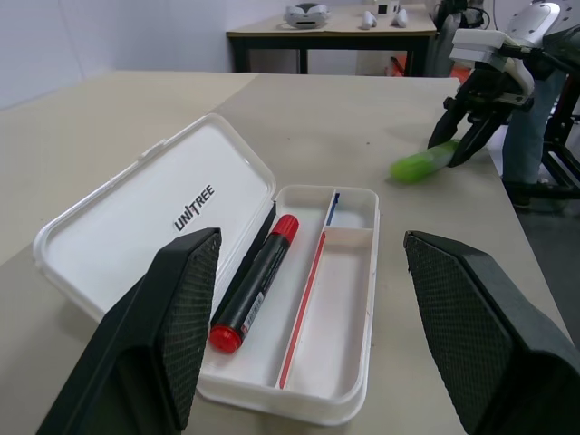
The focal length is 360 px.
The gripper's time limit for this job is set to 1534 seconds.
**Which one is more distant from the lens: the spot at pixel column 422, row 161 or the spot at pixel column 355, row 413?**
The spot at pixel column 422, row 161 is the more distant one.

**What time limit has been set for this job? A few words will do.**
1534 seconds

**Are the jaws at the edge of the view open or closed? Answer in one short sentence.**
The gripper is open.

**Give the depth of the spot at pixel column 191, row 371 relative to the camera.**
3.0 inches from the camera.

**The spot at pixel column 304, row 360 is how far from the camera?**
The camera is 7.4 inches from the spot at pixel column 304, row 360.

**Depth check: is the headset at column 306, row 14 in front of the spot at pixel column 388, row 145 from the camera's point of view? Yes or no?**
no

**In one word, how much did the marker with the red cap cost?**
Unknown

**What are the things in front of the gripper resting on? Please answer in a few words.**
A plain beige tabletop

